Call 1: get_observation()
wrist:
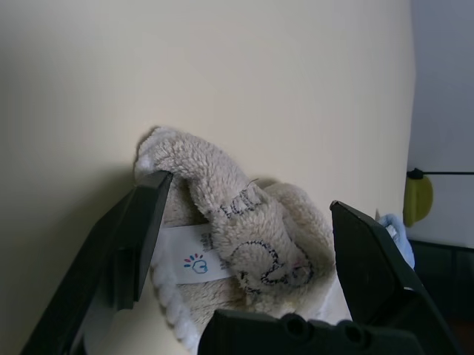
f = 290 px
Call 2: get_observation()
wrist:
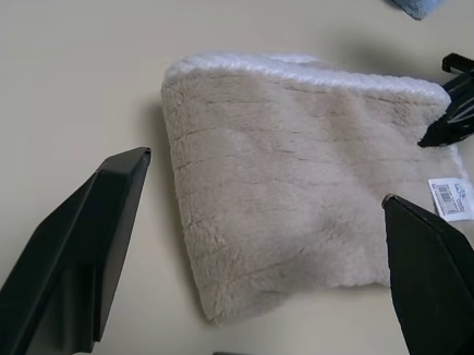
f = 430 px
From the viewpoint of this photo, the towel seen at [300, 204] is 20.2 centimetres away.
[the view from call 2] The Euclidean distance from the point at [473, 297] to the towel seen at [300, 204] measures 12.2 centimetres.
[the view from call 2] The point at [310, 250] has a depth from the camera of 19.6 centimetres.
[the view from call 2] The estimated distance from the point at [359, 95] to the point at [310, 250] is 9.2 centimetres.
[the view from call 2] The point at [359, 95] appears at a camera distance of 23.2 centimetres.
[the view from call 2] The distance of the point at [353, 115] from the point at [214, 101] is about 7.8 centimetres.
